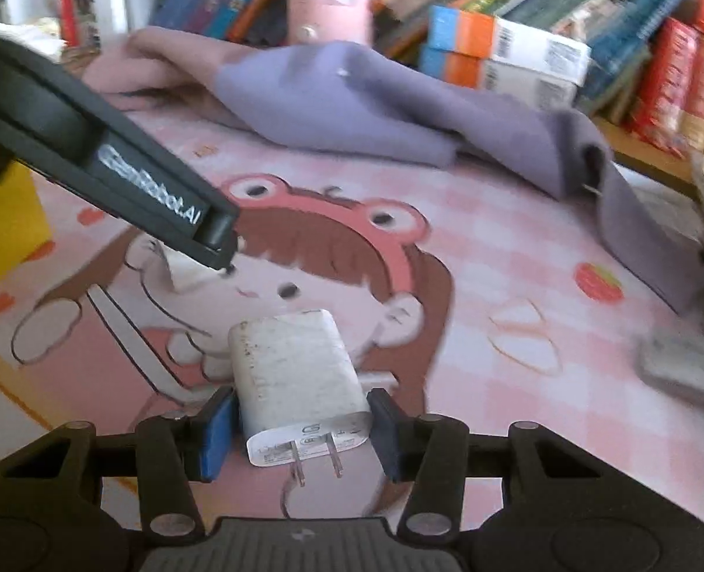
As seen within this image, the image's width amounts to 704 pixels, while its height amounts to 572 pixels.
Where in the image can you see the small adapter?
(181, 274)

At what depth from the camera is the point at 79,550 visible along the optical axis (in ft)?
0.137

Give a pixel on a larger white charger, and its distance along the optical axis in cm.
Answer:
(298,382), 12.9 cm

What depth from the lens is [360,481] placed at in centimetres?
14.4

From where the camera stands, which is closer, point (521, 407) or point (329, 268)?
point (521, 407)

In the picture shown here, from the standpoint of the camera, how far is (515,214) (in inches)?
11.28

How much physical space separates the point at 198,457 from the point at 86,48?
2.261ft

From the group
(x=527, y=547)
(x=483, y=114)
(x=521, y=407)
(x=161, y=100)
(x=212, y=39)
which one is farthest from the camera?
(x=161, y=100)

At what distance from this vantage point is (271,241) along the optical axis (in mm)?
241

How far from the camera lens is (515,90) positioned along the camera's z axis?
348mm

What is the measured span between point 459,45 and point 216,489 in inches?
14.74

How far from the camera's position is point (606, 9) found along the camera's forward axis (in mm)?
304

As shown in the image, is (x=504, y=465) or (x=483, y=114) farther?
(x=483, y=114)

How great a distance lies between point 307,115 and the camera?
30.7 centimetres

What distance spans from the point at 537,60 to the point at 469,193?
0.513ft

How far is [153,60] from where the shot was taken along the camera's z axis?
0.355 m

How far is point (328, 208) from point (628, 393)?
8.03 inches

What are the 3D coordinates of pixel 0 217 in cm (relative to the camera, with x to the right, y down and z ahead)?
(-20.0, -4.1, 18.8)

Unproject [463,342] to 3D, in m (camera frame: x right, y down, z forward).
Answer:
(0.052, 0.026, 0.198)
